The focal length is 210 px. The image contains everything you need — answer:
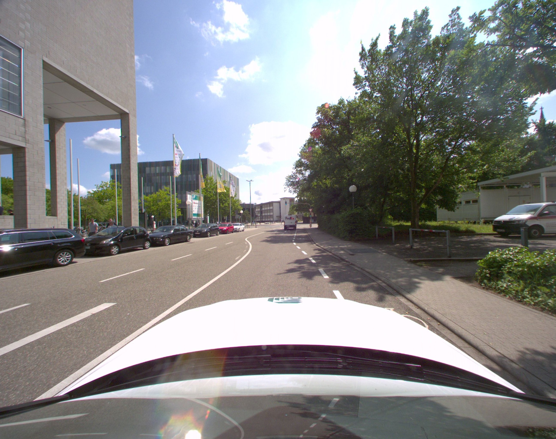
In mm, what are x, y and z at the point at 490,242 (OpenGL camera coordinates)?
(10048, -1158, -10047)

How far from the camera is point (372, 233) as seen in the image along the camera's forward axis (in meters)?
14.1

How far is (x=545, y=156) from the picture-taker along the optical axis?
3502 centimetres

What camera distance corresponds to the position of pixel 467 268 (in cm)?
563

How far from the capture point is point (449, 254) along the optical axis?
24.7 ft

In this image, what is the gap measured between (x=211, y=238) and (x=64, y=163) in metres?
12.2

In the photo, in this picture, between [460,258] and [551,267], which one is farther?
[460,258]

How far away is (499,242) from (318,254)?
9095 mm

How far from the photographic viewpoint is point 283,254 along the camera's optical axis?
938 centimetres

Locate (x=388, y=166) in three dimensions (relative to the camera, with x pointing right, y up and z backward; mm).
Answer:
(6831, 3257, -13354)

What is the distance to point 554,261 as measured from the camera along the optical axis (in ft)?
12.8

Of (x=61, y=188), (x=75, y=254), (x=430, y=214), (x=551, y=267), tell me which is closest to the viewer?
(x=551, y=267)

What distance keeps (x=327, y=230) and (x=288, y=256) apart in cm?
1649

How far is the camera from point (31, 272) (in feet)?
23.2

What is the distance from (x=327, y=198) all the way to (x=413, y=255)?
13.2 m

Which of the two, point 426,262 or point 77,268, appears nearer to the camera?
point 426,262

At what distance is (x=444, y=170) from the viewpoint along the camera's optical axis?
1362 cm

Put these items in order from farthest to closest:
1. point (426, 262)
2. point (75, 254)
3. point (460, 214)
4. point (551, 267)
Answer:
point (460, 214), point (75, 254), point (426, 262), point (551, 267)

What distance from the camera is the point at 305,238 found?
17.9 meters

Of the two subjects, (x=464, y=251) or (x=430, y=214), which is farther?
(x=430, y=214)

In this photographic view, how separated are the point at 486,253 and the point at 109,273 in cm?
1015

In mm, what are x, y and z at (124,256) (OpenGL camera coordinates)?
(-7596, -1844, -10047)

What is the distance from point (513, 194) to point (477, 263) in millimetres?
26518
